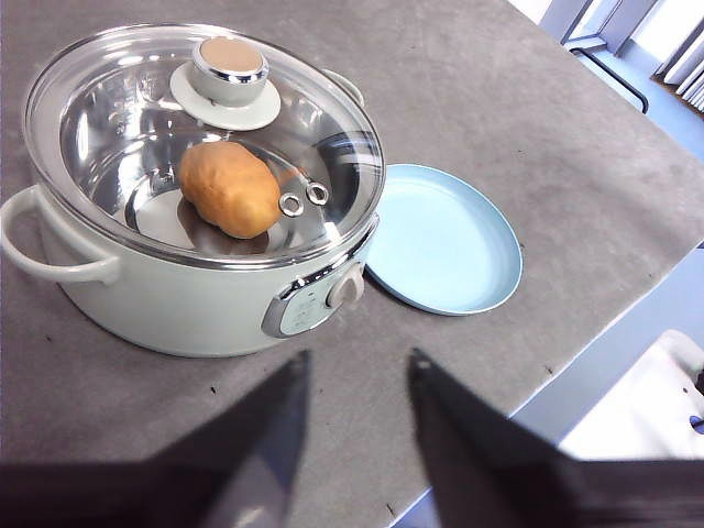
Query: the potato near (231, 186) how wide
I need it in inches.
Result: approx. 2.5 in
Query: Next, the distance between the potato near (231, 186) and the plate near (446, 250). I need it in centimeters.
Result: approx. 25.9 cm
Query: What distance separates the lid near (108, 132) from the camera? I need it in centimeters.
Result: approx. 38.0 cm
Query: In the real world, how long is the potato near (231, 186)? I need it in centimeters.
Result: approx. 9.2 cm
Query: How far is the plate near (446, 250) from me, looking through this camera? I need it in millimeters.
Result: approx. 543 mm
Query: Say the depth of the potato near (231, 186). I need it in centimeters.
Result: approx. 37.1 cm
